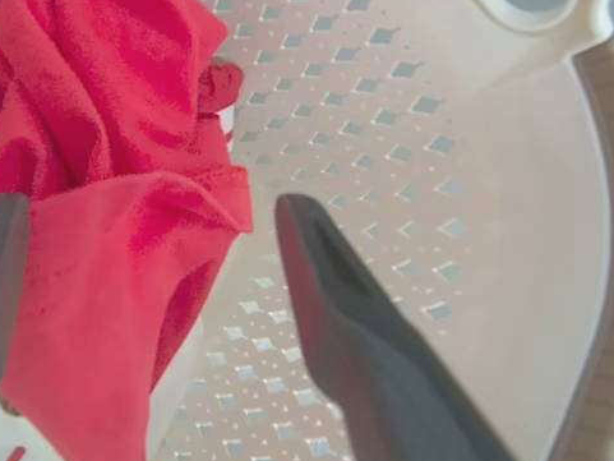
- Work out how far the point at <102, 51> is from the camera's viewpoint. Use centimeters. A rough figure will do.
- Approximately 14 cm
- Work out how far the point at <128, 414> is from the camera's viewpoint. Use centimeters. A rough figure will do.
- Approximately 13 cm
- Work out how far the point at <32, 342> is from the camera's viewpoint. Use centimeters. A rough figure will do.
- Approximately 11 cm
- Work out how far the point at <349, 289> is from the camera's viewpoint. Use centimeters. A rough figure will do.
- Approximately 9 cm
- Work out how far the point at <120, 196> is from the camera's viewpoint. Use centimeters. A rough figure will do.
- Approximately 12 cm
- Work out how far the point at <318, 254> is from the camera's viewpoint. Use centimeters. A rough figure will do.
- Approximately 9 cm
